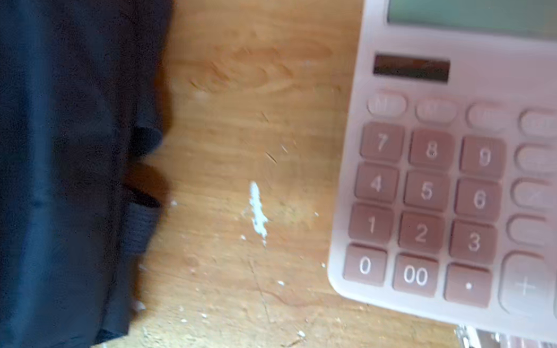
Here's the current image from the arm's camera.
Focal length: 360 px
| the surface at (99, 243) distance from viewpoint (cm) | 17.1 |
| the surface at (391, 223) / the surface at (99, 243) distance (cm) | 13.1 |
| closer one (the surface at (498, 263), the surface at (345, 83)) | surface at (498, 263) |
